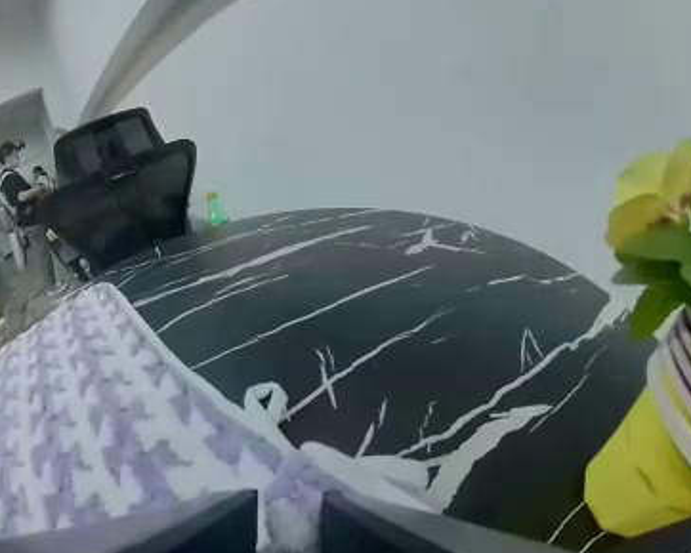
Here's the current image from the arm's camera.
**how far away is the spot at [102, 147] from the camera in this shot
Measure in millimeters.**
597 mm.

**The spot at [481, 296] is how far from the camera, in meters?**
0.269 m.

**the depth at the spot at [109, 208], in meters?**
0.696 m.

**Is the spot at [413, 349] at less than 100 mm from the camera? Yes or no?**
No.

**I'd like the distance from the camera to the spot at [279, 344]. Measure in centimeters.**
21.8 cm.

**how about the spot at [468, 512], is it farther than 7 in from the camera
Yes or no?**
No.

